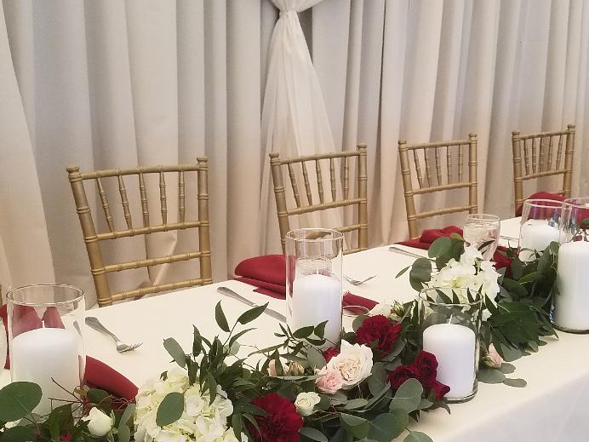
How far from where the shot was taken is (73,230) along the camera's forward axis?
2.46m

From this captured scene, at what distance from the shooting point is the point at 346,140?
3.08 metres

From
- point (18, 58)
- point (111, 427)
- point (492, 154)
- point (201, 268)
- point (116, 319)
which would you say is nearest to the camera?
point (111, 427)

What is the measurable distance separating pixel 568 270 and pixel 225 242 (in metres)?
1.75

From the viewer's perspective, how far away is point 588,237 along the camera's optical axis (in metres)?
1.19

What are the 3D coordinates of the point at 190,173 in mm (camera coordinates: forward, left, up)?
(2786, 376, 171)

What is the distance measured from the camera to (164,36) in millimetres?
2484

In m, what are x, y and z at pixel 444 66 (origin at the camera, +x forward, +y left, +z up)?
(3.29, -0.65, 0.66)

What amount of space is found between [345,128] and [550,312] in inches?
75.5

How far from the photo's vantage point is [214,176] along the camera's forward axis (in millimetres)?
2712

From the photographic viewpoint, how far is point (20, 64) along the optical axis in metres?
2.27

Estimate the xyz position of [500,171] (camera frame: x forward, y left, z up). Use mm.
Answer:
(3611, -987, 236)

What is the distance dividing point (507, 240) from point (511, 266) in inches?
20.8

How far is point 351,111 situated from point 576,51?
1.44 meters

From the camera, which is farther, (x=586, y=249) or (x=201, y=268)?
(x=201, y=268)

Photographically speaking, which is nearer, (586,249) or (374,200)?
(586,249)

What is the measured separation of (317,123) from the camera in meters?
2.80

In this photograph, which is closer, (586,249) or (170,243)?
(586,249)

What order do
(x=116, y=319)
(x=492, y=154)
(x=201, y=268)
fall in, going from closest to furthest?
(x=116, y=319)
(x=201, y=268)
(x=492, y=154)

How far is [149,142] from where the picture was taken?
2524 millimetres

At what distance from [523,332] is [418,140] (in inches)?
87.5

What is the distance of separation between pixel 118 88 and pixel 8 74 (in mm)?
345

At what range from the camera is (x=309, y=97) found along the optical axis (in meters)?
2.77
